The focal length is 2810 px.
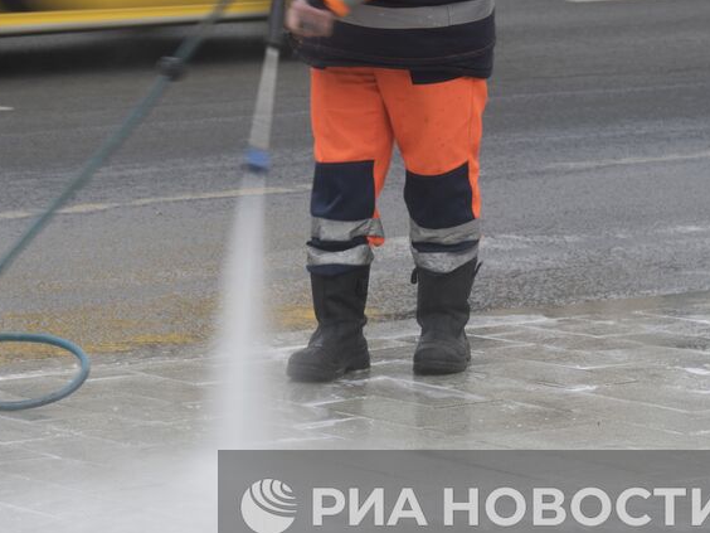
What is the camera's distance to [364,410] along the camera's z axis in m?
6.34

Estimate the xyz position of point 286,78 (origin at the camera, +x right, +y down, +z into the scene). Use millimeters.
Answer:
(-325, -889, 13294)

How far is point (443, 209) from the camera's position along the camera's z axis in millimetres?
6820

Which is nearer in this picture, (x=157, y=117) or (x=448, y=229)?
(x=448, y=229)

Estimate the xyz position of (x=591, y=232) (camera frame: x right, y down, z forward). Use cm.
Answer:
(79, -11, 946)

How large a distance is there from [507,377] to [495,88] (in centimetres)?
629

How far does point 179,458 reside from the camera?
5.91 m

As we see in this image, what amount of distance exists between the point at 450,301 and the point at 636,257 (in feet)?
7.54

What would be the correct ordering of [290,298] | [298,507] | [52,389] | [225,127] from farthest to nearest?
[225,127], [290,298], [52,389], [298,507]

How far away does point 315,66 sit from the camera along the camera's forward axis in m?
6.72

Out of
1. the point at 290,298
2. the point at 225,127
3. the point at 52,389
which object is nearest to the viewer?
the point at 52,389

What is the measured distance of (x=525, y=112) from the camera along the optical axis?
12221 mm

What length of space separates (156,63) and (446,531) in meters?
8.74

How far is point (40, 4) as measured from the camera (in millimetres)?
13144

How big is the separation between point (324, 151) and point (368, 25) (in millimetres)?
343

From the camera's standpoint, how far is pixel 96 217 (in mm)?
9696

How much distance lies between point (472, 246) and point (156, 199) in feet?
10.6

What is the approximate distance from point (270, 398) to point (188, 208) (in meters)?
3.42

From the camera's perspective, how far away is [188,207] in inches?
388

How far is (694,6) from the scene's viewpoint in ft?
54.1

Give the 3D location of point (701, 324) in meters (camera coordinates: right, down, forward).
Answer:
(0.91, 0.15, 7.42)

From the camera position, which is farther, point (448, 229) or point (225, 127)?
point (225, 127)

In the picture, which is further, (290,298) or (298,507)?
(290,298)
